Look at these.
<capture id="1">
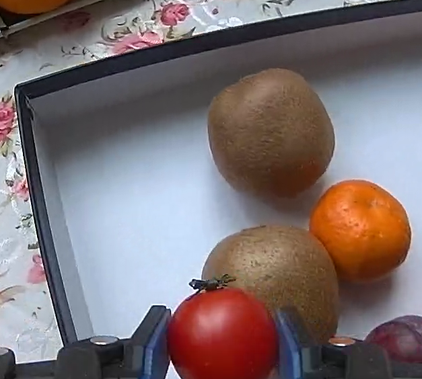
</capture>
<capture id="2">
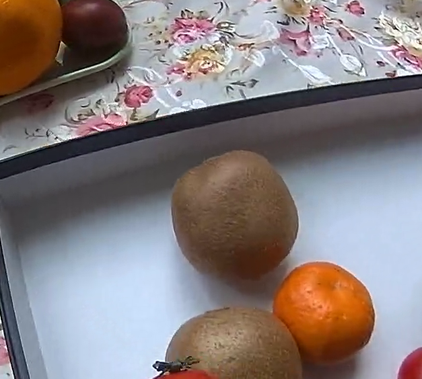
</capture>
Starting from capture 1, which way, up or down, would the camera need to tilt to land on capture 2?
up
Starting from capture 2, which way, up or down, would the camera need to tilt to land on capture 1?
down
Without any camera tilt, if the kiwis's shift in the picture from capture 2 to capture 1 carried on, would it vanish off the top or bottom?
top
